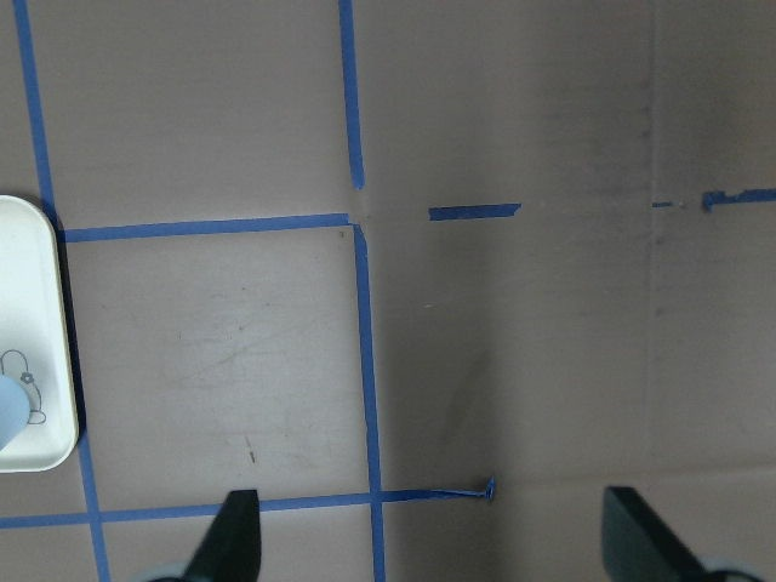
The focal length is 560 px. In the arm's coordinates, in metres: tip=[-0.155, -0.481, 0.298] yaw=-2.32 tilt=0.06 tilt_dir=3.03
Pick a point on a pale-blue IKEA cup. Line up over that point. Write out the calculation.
Pale-blue IKEA cup: at (15, 400)
Going straight down, the gripper lands at: (392, 306)
Gap right in the image ≈ -0.300 m
Gap up in the image ≈ -0.068 m
Image right, in the arm's axes = (cos(yaw), sin(yaw)) = (cos(-2.32), sin(-2.32)) = (-0.681, -0.732)
Image up, in the arm's axes = (-sin(yaw), cos(yaw)) = (0.732, -0.681)
Move = gap right × image right + gap up × image up = -0.300 × (-0.681, -0.732) + (-0.068) × (0.732, -0.681) = (0.155, 0.266) m
Goal = tip + move = (-0.155, -0.481) + (0.155, 0.266) = (0.000, -0.215) m
Distance to move = √(0.155² + 0.266²) = 0.308 m
Lined up already (within 0.02 m)? 0.308 ≥ 0.02, so no
